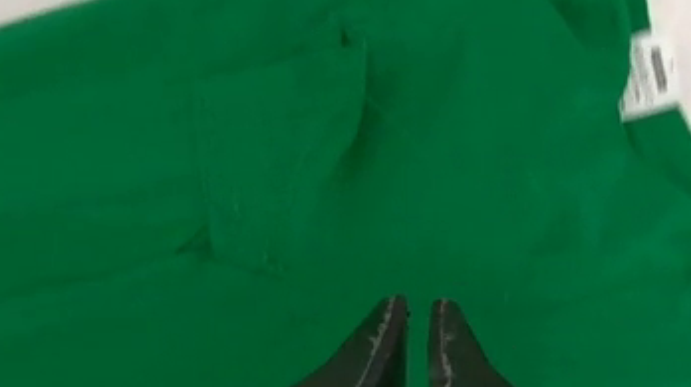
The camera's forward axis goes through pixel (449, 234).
[request] Find the white printed care label in the camera frame (x right, y up, z backward) and report its coordinates in m.
[reply] (0.085, 0.067, -0.324)
